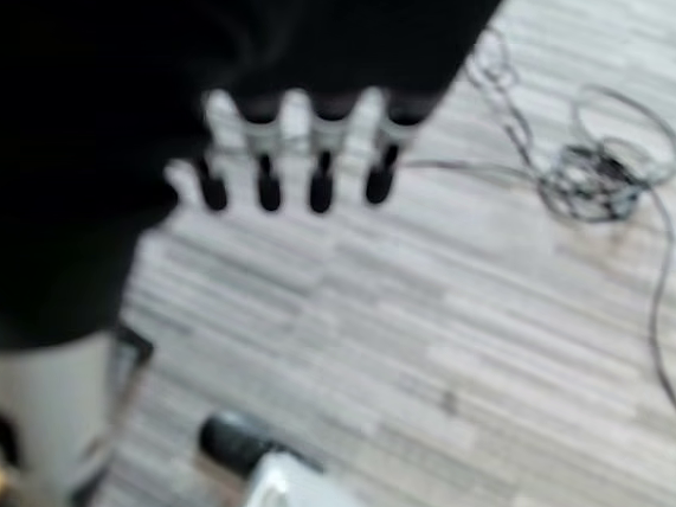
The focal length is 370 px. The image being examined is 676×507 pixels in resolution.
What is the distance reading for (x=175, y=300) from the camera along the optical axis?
2.096 ft

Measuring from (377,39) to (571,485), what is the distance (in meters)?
0.718

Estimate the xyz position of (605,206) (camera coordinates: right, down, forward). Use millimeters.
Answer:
(554, -96, 836)

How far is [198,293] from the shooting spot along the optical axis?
651 mm

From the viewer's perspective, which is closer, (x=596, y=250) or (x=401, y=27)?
(x=401, y=27)

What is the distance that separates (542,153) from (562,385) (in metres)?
0.531

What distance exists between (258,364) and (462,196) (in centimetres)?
54.8

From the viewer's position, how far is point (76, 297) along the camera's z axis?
0.064 metres

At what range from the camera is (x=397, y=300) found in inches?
27.22

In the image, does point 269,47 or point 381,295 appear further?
point 381,295

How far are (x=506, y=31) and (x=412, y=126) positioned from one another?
126.2cm

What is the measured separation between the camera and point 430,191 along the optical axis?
82.5 centimetres

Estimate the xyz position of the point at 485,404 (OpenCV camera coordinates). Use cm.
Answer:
(23.9, 24.5, 62.0)

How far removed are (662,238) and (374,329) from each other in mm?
653

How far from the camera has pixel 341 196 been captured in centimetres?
79.2

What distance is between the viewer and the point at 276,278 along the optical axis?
0.683 meters

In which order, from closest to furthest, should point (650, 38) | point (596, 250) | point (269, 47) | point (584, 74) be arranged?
point (269, 47) < point (596, 250) < point (584, 74) < point (650, 38)

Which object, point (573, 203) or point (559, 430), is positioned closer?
point (559, 430)

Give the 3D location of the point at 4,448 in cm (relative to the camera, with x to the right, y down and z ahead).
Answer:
(-7.2, 4.2, 7.3)

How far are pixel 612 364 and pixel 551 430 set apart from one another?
0.177 m

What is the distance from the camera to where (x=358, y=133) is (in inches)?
34.87

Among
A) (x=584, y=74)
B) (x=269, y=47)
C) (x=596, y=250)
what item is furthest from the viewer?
(x=584, y=74)

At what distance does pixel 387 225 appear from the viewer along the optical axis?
30.29 inches
